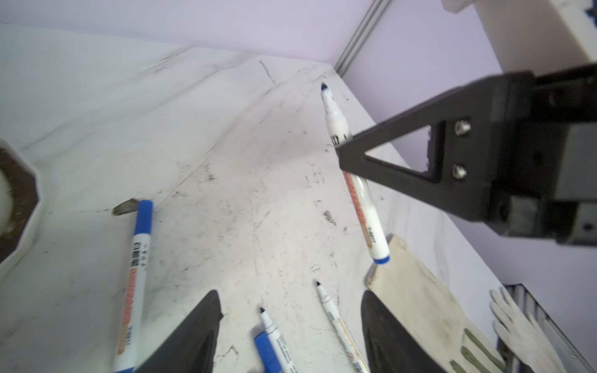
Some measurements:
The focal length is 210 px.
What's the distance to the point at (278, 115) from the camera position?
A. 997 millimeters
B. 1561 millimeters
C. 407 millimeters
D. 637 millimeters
C. 407 millimeters
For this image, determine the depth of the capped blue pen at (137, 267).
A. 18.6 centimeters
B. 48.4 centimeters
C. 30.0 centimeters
A. 18.6 centimeters
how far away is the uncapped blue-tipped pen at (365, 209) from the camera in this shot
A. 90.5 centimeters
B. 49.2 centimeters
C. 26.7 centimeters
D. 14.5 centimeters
D. 14.5 centimeters
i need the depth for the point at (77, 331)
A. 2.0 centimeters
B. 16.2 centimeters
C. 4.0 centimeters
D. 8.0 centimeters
B. 16.2 centimeters
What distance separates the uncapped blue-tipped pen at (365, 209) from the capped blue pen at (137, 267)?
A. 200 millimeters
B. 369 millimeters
A. 200 millimeters
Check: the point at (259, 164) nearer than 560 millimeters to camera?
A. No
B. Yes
B. Yes
